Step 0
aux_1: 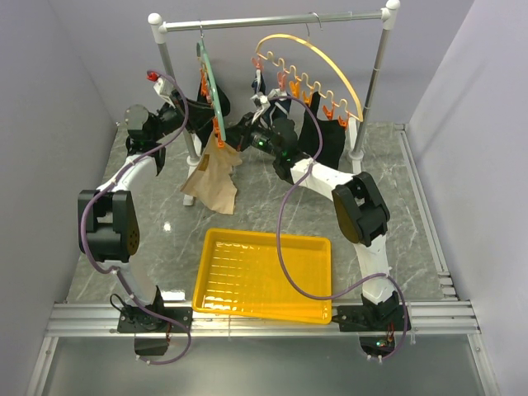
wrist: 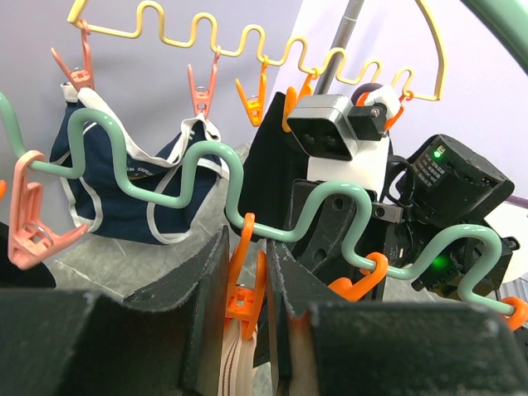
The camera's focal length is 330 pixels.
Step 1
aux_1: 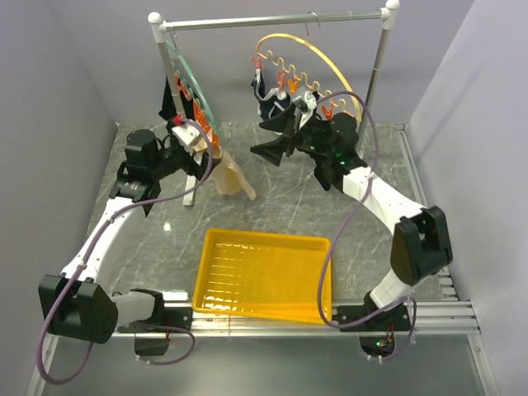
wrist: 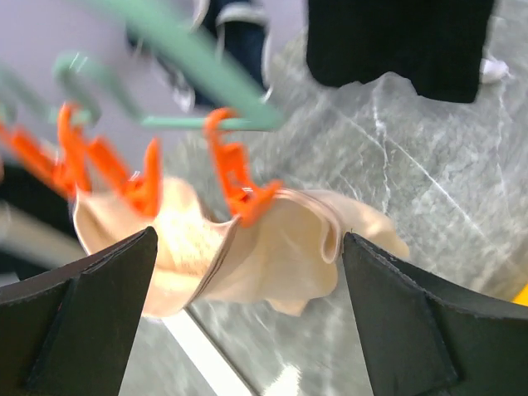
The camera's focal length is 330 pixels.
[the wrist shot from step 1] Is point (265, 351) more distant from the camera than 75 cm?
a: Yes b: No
b: No
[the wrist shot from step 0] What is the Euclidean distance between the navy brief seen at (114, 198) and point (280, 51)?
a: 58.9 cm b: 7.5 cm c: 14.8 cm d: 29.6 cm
a: 58.9 cm
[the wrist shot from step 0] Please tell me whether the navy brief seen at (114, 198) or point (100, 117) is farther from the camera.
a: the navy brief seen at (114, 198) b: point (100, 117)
a: the navy brief seen at (114, 198)
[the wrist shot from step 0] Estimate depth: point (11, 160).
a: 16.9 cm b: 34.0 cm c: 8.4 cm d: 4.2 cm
b: 34.0 cm
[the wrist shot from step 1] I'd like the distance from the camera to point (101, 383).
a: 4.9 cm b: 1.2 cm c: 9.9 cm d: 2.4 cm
c: 9.9 cm
